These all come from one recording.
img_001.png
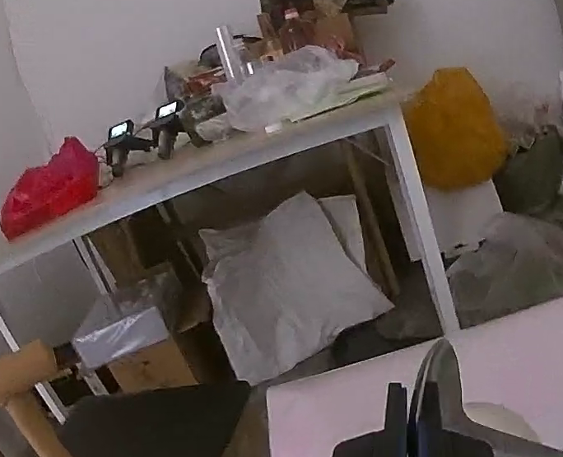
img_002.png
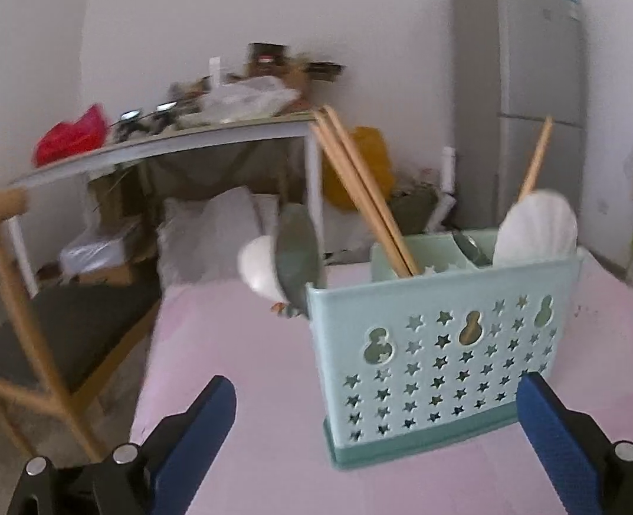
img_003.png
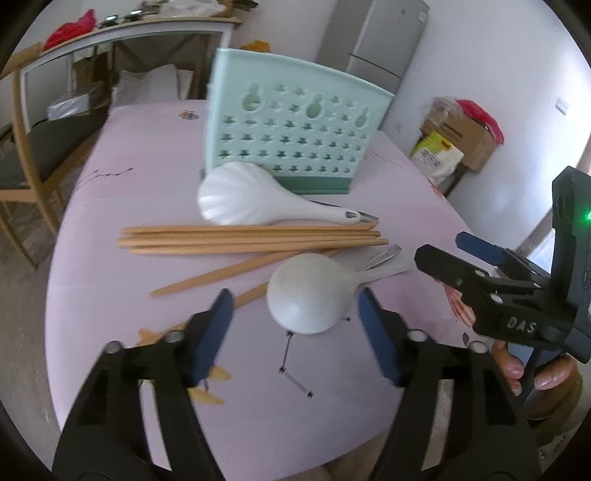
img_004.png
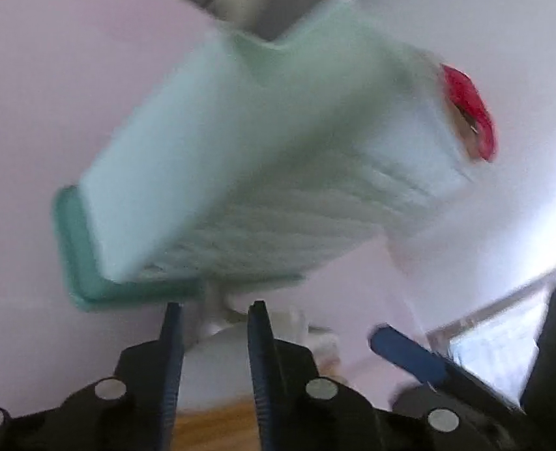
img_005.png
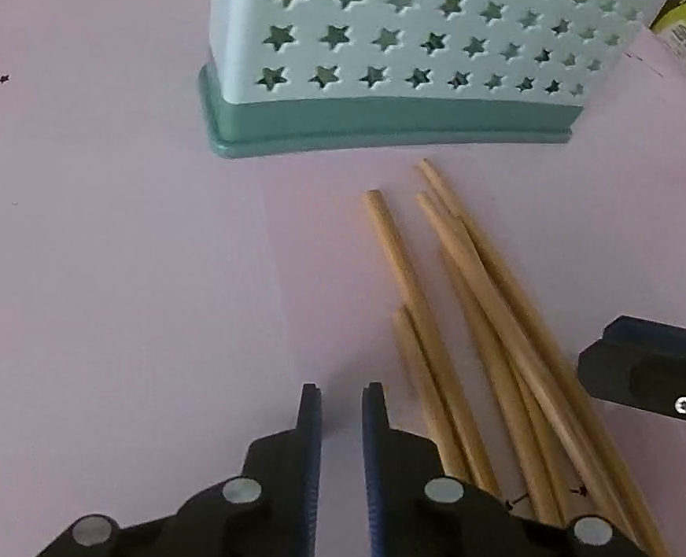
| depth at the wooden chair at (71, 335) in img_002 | 0.5 meters |
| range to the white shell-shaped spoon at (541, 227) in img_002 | 0.2 meters |
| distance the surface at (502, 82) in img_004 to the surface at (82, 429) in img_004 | 1.9 meters |
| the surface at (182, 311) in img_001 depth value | 1.4 meters |
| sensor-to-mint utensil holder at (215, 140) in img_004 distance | 0.1 meters |
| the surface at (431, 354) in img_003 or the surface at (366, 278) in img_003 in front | The surface at (431, 354) in img_003 |
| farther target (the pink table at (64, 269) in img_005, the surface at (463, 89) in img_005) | The surface at (463, 89) in img_005 |
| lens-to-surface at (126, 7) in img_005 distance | 0.2 meters |
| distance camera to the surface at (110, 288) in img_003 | 0.1 meters |
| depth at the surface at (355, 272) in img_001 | 1.6 meters |
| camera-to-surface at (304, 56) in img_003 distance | 1.6 meters |
